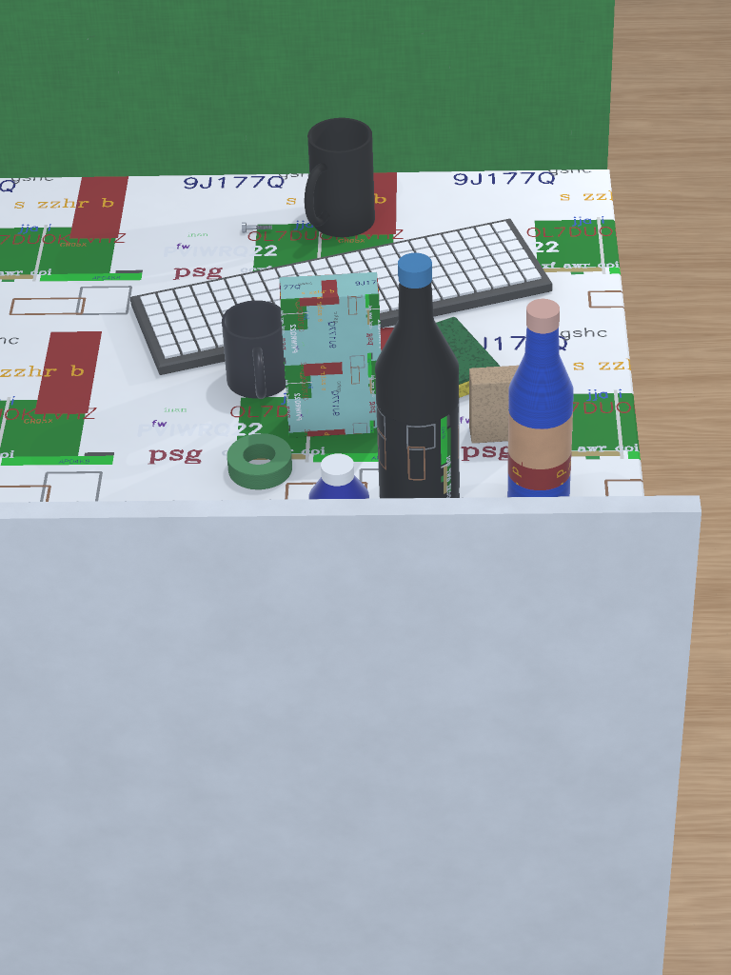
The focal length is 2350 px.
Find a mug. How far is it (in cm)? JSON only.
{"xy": [254, 348], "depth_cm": 235.1}
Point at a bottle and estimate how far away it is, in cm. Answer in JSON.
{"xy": [417, 396], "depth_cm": 210.1}
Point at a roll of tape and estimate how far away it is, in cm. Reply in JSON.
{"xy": [257, 450], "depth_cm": 231.8}
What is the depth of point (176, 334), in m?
2.455
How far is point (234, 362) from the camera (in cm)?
237.6
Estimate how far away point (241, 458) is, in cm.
229.6
